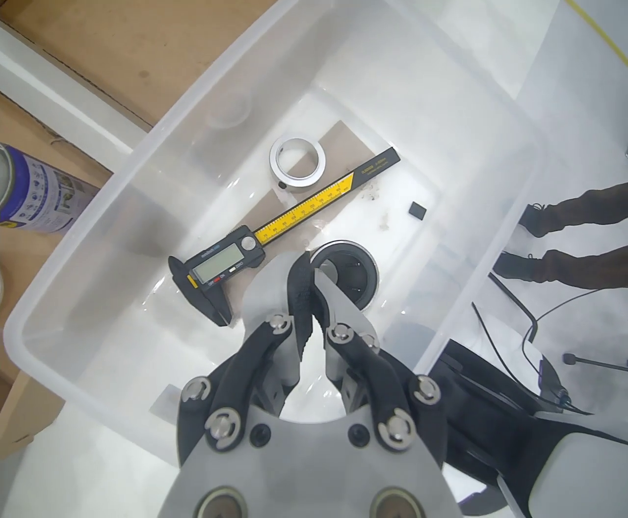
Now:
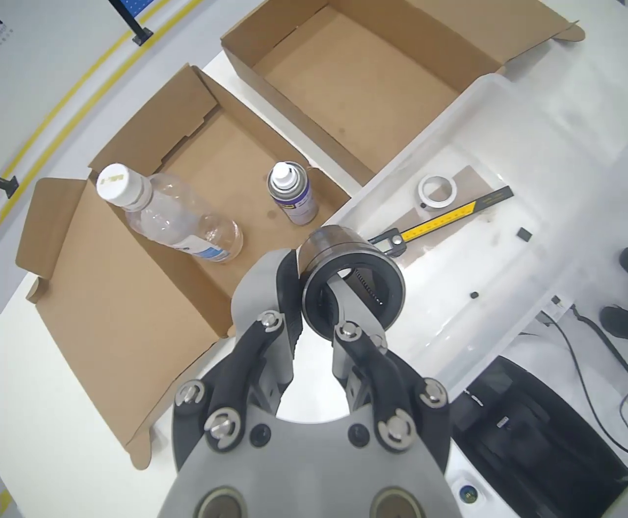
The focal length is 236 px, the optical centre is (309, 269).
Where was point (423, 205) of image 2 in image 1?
[282, 184]
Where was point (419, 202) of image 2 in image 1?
[276, 180]
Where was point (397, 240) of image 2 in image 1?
[250, 244]
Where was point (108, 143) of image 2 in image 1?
out of view
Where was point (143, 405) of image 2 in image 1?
out of view
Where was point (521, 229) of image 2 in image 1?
[413, 205]
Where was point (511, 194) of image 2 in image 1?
[397, 158]
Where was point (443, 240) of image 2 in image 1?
[318, 233]
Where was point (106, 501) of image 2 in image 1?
out of view
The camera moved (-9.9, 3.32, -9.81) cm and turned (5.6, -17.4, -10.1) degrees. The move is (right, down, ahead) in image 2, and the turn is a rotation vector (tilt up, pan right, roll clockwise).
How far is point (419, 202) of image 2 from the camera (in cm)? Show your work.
Same point in image 1: (276, 180)
Lens distortion: small
Corrected for the turn = (276, 180) rotated by (-5.6, 17.4, 10.1) degrees = (362, 207)
Disparity in x = 362 - 419 = -57 px
Pixels from centre = 362 - 309 = 53 px
Depth = (focal length * move right - pixels from centre * move ahead) / disparity = (236 * (-9.9) - 53 * (-9.81)) / (-57) = (-2336.4 - (-519.93)) / (-57) = -1816.47 / (-57) = 31.9 cm
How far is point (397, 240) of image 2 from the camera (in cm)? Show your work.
Same point in image 1: (250, 244)
Lens distortion: small
Corrected for the turn = (250, 244) rotated by (-5.6, 17.4, 10.1) degrees = (326, 264)
Disparity in x = 326 - 397 = -71 px
Pixels from centre = 326 - 309 = 17 px
Depth = (focal length * move right - pixels from centre * move ahead) / disparity = (236 * (-9.9) - 17 * (-9.81)) / (-71) = (-2336.4 - (-166.77)) / (-71) = -2169.63 / (-71) = 30.6 cm
